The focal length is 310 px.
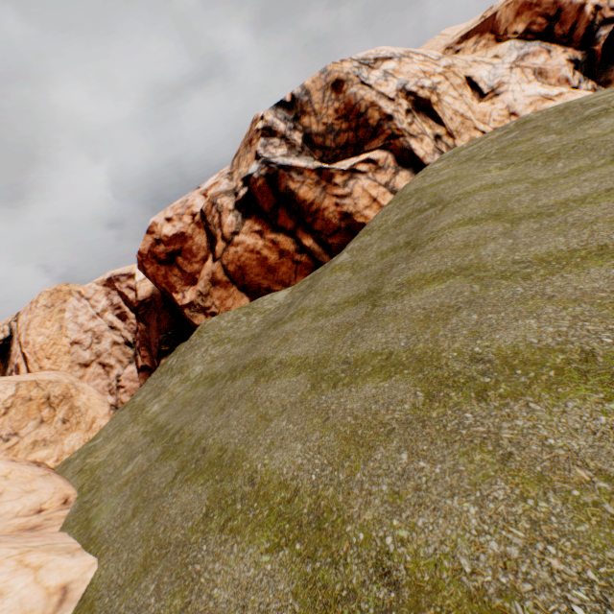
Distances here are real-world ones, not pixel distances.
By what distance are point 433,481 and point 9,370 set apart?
84859 mm

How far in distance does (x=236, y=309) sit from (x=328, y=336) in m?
16.5

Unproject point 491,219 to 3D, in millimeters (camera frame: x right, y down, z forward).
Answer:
(5452, -2591, 9062)

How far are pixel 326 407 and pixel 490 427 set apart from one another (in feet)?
9.93

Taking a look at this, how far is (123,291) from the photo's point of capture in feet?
162

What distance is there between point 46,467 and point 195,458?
13529 millimetres

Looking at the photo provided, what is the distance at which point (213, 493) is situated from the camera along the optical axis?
5.69 m

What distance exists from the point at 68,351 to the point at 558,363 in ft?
219

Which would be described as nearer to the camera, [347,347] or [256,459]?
[256,459]

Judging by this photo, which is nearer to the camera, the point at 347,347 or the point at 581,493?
the point at 581,493

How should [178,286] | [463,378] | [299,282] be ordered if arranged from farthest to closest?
[178,286]
[299,282]
[463,378]

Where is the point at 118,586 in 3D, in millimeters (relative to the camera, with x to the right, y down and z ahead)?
(-3233, 4797, 5266)

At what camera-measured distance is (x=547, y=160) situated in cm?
1164

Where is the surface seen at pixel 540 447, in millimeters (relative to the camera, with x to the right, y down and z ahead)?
(2366, 1424, 3109)

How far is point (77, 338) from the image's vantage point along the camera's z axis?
176ft

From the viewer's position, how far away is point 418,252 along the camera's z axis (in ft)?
32.8

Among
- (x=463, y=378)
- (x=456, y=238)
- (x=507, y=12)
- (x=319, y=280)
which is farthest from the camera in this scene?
(x=507, y=12)

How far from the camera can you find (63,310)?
55688mm

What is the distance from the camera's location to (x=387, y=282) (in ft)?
31.7

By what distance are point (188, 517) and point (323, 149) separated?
80.2 ft

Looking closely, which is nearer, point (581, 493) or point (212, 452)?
point (581, 493)

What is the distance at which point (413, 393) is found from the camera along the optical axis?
483 cm

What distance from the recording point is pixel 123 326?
5084 centimetres
